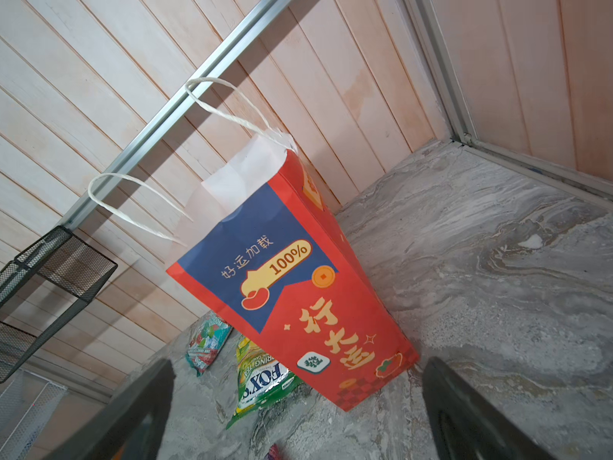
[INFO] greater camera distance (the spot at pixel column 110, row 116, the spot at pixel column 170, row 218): The spot at pixel column 170, row 218
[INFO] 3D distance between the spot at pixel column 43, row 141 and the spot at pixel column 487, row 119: 33.0 inches
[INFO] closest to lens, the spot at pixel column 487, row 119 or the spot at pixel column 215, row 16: The spot at pixel column 215, row 16
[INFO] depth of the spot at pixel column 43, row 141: 18.6 inches
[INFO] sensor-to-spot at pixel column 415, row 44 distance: 18.6 inches
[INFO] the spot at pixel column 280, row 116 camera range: 20.0 inches
